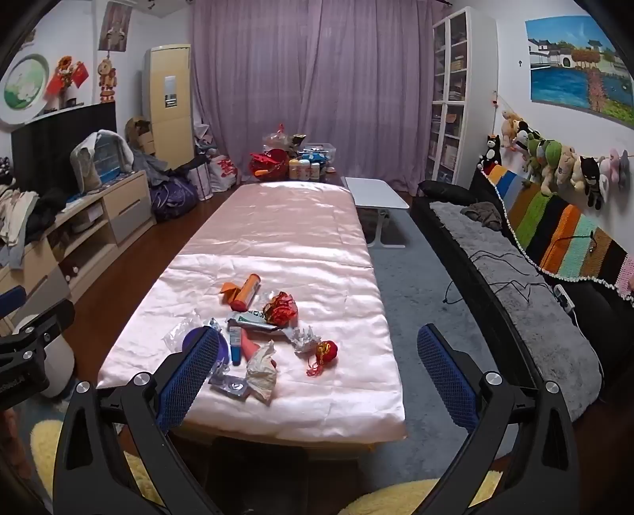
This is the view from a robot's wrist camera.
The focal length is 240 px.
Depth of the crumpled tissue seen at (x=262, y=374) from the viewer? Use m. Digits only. 0.302
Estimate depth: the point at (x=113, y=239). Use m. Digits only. 1.257
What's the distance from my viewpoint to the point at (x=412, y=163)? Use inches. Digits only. 90.8
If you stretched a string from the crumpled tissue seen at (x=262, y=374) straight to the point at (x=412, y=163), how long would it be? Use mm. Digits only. 2574
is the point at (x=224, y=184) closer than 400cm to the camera Yes
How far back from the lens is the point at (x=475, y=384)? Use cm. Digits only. 6.3
